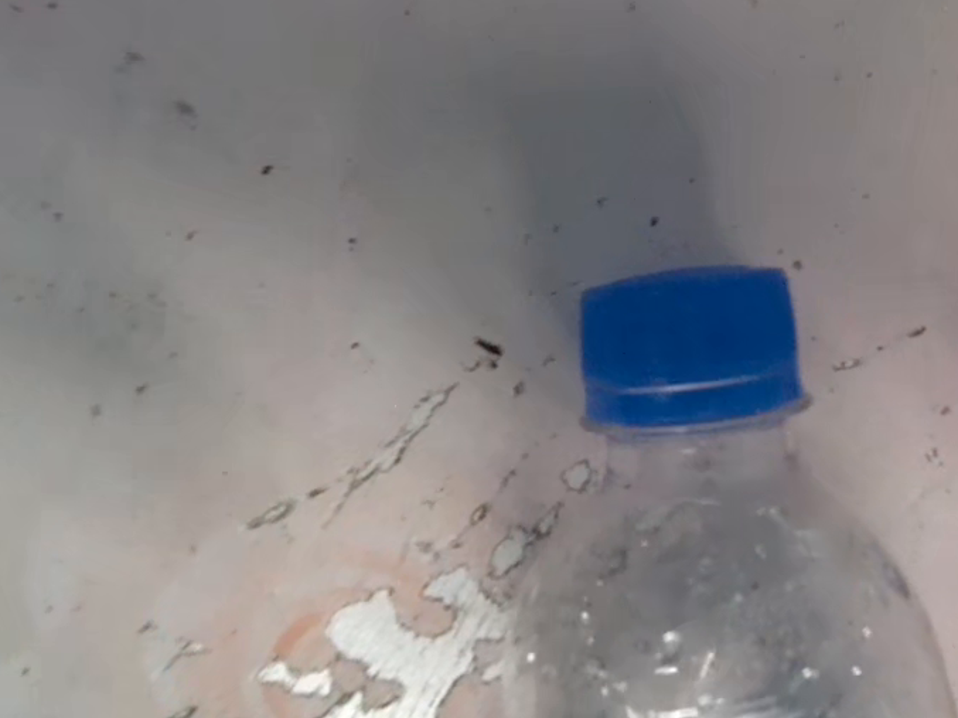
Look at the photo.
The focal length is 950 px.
Input: Compared to the blue-capped bottle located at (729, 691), which way vertically is the blue cap located at (691, 337) in the image, down or up?
Output: Up.
Input: what sideways direction should the blue cap located at (691, 337) move in to be centred in the image horizontally?
Output: Left.
Input: Which horizontal direction must the blue-capped bottle itself travel to be centred in the picture?
Output: Left.
